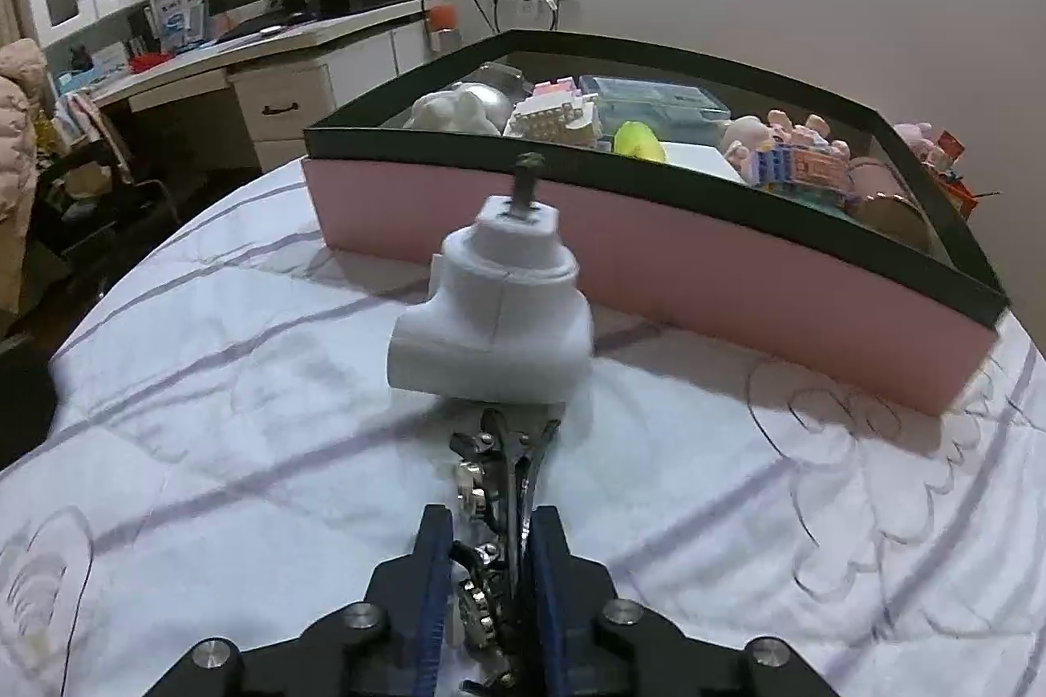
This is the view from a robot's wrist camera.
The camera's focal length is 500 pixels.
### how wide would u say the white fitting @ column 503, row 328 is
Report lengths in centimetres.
4.4 cm wide.

